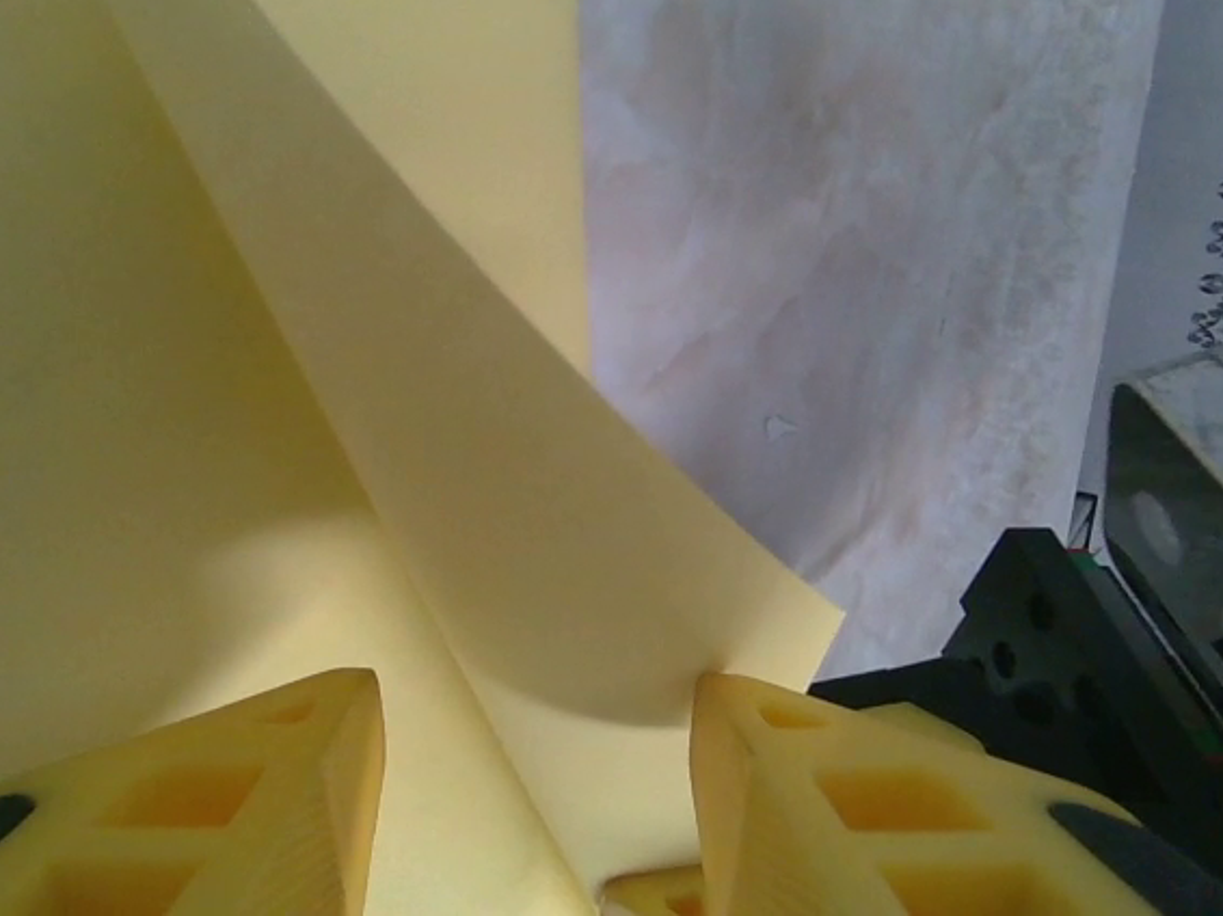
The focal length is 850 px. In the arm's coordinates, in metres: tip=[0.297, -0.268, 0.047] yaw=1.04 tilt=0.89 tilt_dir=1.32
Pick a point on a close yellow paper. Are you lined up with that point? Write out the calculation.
Close yellow paper: pixel (119, 536)
Spot straight below the gripper: (355, 623)
Error right in the image: about -0.030 m
Error up in the image: about 0.021 m
Image right, in the arm's axes = (cos(yaw), sin(yaw)) = (cos(1.04), sin(1.04)) = (0.506, 0.862)
Image up, in the arm's axes = (-sin(yaw), cos(yaw)) = (-0.862, 0.506)
Move = error right * image right + error up * image up = -0.030 * (0.506, 0.862) + 0.021 * (-0.862, 0.506) = (-0.033, -0.015) m
New position = tip + move = (0.297, -0.268) + (-0.033, -0.015) = (0.264, -0.283) m
Length of the move = sqrt((-0.033)^2 + (-0.015)^2) = 0.036 m
Lined up (within 0.02 m)? 0.036 >= 0.02, so no
